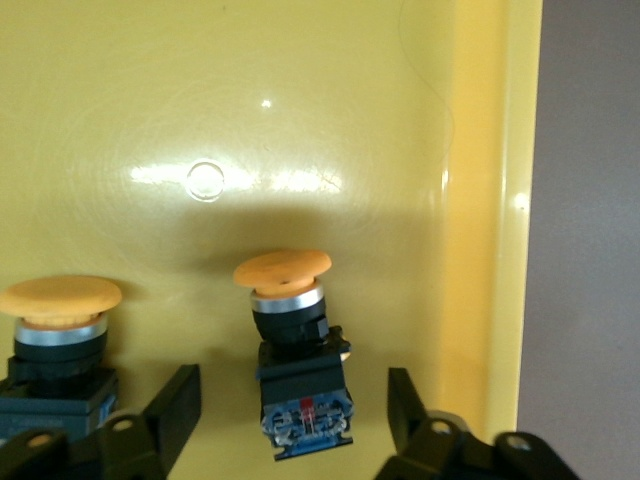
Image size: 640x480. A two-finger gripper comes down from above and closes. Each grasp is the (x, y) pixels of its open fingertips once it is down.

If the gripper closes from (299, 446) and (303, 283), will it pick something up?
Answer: No

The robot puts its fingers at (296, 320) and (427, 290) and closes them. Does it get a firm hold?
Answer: No

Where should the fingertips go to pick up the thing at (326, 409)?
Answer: [[231, 360], [367, 331]]

